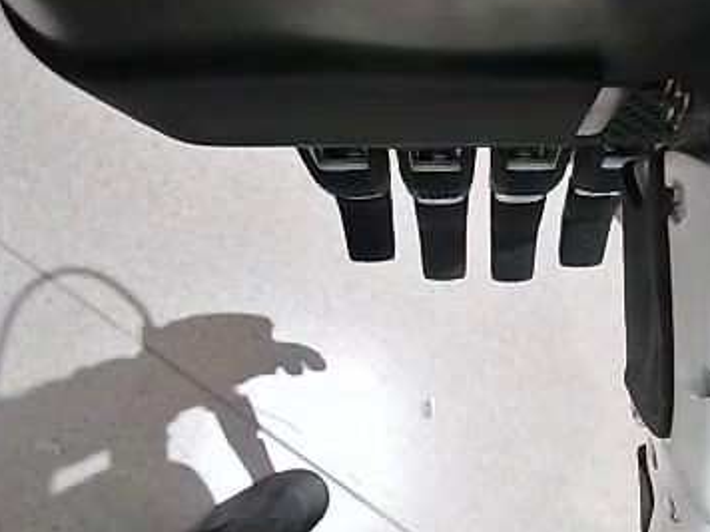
The range from the camera to the spot at (152,190) is 67.9 cm.
The range from the camera to the spot at (134,469) is 65.2 cm.
Measured from the camera, the spot at (593,361) is 67.8 cm away.
From the viewpoint of this photo, the spot at (86,291) is 66.8 cm away.
In camera coordinates, the spot at (433,419) has a depth of 66.5 cm.
In this image, the depth of the spot at (82,285) is roughly 66.9 cm.
In camera coordinates, the spot at (186,419) has a depth of 65.8 cm.
